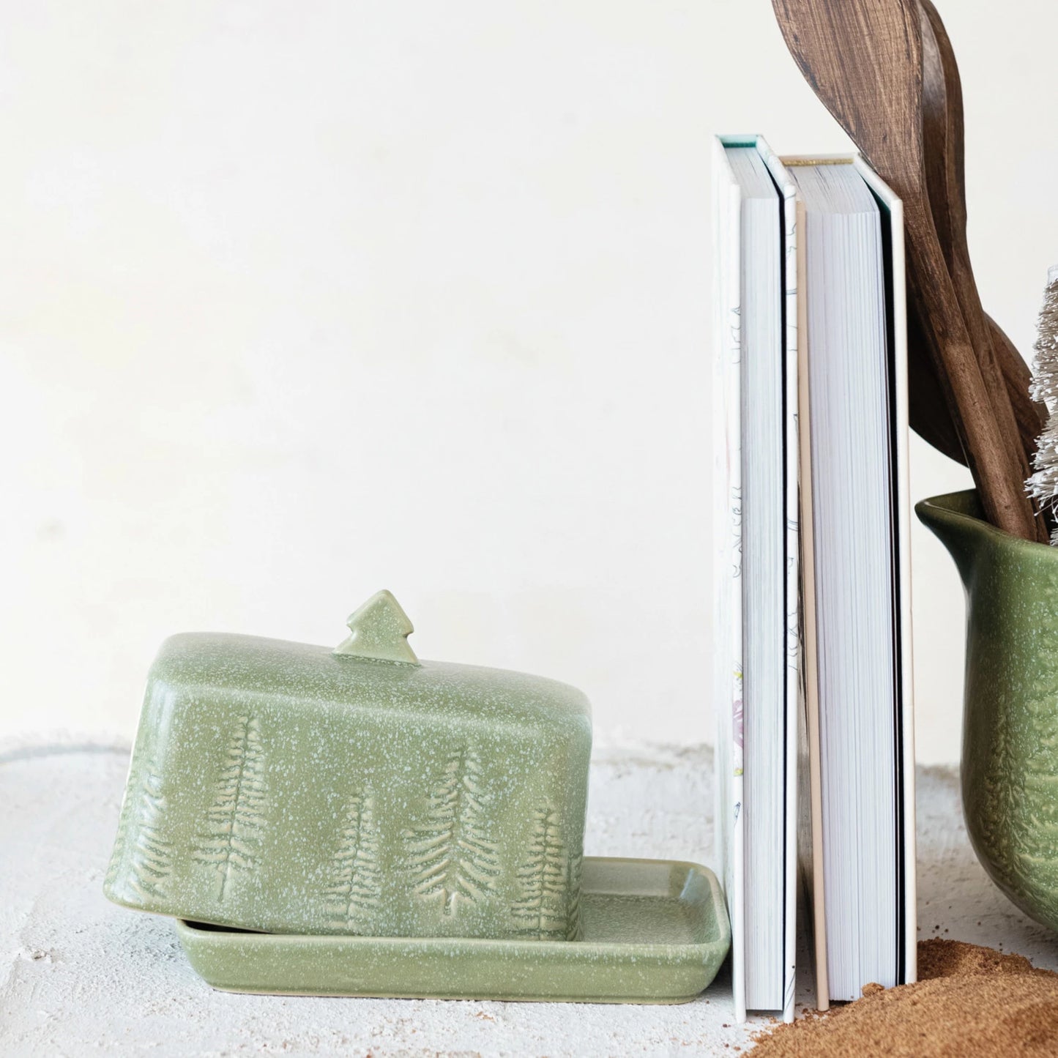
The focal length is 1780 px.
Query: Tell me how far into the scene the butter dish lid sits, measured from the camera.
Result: 20.6 in from the camera.
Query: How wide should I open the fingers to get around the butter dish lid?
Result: Maybe 3.9 in.
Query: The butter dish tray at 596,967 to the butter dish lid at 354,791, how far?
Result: Straight line: 3.5 in.
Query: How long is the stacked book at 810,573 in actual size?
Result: close to 9.6 in
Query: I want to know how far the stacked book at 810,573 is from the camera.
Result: 20.1 in, roughly.
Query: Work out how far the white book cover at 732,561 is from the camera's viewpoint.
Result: About 20.0 in from the camera.
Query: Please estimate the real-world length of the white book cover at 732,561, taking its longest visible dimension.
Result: About 10.0 in, I think.
